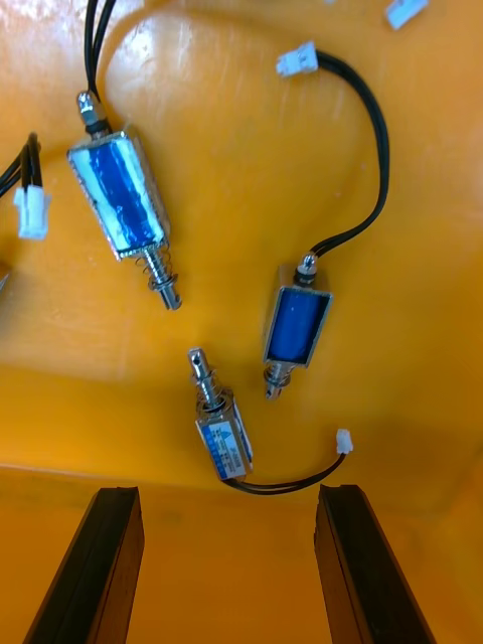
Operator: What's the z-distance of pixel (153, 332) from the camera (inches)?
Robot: around 5.2 in
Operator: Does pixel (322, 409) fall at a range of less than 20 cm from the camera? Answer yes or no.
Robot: yes
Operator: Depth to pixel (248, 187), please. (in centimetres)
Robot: around 11.2 cm
